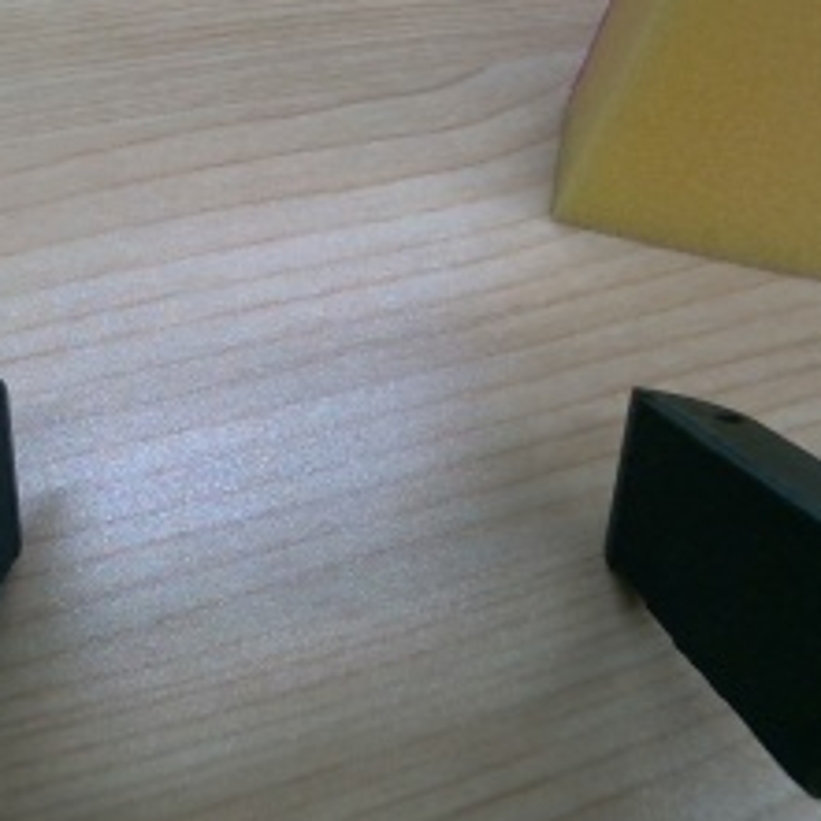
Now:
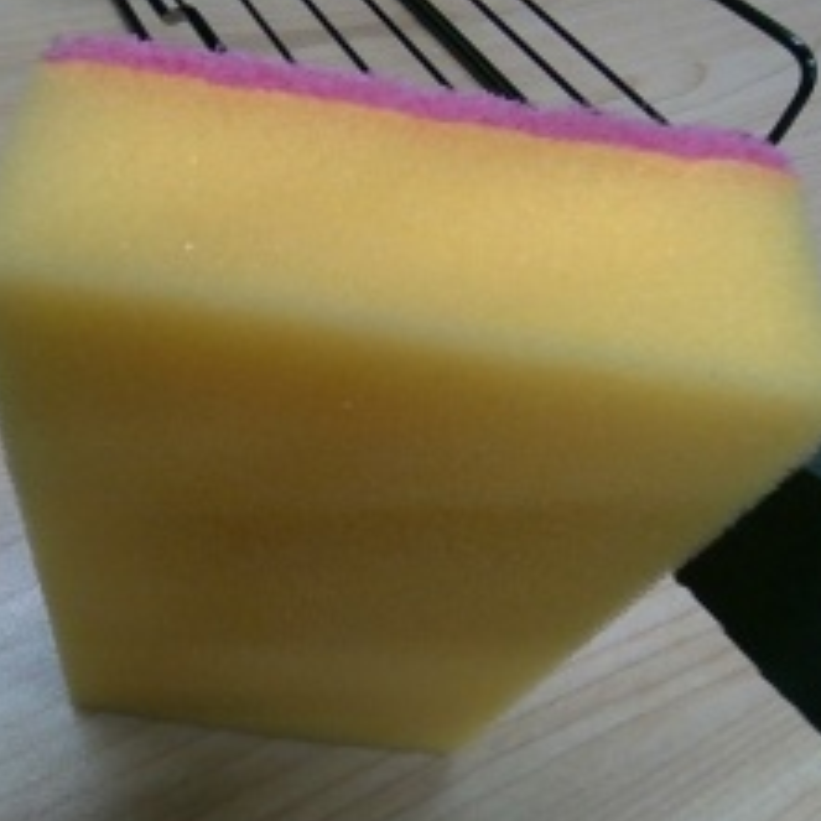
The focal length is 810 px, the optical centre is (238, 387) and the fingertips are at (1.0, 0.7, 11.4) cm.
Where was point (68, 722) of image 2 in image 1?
[548, 236]
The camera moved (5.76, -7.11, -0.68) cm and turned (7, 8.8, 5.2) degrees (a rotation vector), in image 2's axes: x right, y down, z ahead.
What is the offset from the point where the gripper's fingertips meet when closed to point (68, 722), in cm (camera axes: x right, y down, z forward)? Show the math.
In image 1: (548, 236)
Lens distortion: small
Corrected for the turn = (548, 236) rotated by (-7, -8.8, -5.2) degrees = (399, 321)
Parallax in y = 321 - 722 = -401 px
Pixels from centre = 321 - 387 = -66 px
Depth = (focal length * move down - pixels from centre * move ahead) / parallax = (810 * (-7.11) - (-66) * (-0.68)) / (-401) = (-5759.1 - 44.88) / (-401) = -5803.98 / (-401) = 14.5 cm
Right of the camera = (x - centre x) * depth / focal length = (68 - 238) * 14.5 / 810 = -3.0 cm
Down from the camera = (y - centre y) * depth / focal length = (722 - 387) * 14.5 / 810 = 6.0 cm
Offset = (right, down, depth) - fingertips = (-3.0, 6.0, 14.5) - (1.0, 0.7, 11.4) = (-4.0, 5.3, 3.1) cm
Between the fingers? no
